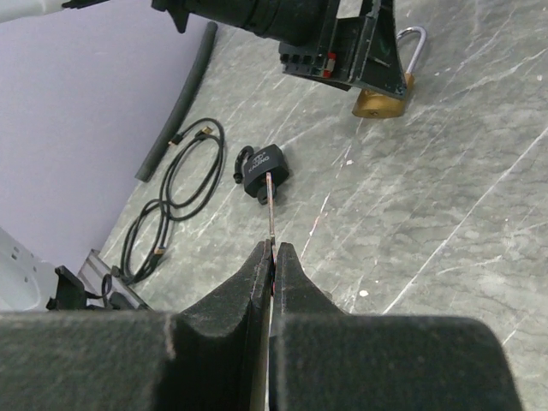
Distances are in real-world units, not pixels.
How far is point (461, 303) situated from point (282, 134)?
315 mm

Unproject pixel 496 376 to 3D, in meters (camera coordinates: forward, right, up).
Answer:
(0.029, 0.018, -0.014)

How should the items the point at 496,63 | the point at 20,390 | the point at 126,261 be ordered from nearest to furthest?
1. the point at 20,390
2. the point at 496,63
3. the point at 126,261

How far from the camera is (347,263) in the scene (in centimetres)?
33.8

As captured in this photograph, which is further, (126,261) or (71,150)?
(71,150)

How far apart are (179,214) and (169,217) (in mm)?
19

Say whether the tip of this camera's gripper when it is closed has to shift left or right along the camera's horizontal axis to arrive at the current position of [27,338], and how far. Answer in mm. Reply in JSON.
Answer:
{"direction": "left", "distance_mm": 22}

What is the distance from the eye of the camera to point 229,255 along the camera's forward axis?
460 mm

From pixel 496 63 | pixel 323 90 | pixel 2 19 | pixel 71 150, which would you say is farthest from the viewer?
pixel 71 150

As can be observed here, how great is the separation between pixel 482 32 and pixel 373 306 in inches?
11.00

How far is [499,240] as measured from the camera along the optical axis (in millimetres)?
257

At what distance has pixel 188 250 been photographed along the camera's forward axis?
1.736ft

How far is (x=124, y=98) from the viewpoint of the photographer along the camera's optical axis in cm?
75.5

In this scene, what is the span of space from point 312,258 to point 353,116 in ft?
0.55

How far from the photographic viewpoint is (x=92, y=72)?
2.337 feet

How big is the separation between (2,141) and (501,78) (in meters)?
0.74

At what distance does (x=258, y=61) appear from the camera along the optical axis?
0.64 meters

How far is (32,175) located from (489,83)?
723 millimetres

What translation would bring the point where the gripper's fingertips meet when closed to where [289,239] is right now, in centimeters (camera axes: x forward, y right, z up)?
(25.2, 1.7, -1.8)

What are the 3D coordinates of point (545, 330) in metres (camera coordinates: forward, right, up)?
(0.218, 0.166, -0.076)

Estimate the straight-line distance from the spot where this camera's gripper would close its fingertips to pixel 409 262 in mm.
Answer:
186

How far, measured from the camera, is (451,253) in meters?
0.28

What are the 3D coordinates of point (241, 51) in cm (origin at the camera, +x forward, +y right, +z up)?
(70.1, -6.2, 29.0)

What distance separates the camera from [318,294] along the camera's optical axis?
0.09 metres

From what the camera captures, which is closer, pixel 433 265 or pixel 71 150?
pixel 433 265

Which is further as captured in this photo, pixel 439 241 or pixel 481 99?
pixel 481 99

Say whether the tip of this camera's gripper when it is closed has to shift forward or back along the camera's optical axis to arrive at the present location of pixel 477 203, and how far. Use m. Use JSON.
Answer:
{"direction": "forward", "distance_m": 0.130}
